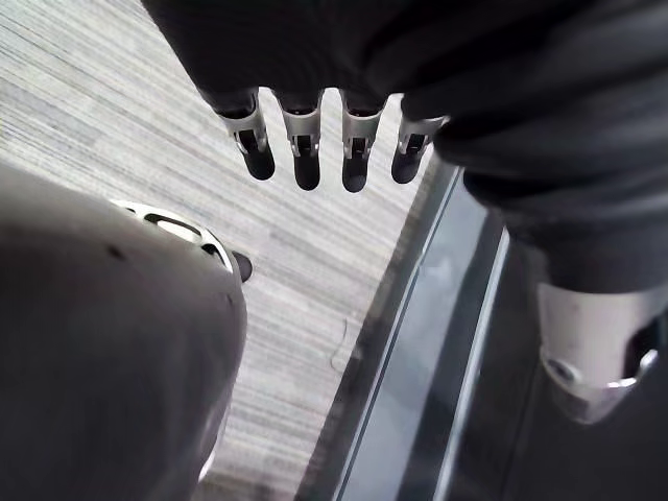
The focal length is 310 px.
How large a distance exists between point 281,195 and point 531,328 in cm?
60.4

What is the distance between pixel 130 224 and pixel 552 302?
151 mm

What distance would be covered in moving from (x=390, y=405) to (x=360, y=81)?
535 mm

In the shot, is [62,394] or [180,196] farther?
[180,196]

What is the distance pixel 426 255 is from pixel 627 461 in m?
0.452

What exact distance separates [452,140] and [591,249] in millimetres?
36

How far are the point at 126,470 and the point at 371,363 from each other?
52.3cm

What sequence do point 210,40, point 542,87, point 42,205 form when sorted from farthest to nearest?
point 42,205 → point 210,40 → point 542,87

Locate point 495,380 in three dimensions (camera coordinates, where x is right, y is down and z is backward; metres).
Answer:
(0.298, 0.237, -0.630)

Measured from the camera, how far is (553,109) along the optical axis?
52 millimetres

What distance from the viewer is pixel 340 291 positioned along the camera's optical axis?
670mm

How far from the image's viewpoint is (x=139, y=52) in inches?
22.31

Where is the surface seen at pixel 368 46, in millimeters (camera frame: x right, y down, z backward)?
(5, -41, -62)

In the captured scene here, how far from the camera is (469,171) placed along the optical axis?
0.076 metres

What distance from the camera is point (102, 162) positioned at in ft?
1.735

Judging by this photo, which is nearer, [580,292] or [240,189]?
[580,292]

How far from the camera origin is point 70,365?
75 mm

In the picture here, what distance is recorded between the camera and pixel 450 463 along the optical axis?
55.5cm

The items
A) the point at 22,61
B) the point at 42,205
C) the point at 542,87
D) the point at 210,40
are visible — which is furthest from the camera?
the point at 22,61

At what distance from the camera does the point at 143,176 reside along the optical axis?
0.550 m

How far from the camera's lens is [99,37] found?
0.544 metres

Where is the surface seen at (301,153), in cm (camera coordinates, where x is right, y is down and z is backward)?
(-2.2, -5.4, -16.2)

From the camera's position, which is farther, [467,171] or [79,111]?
[79,111]
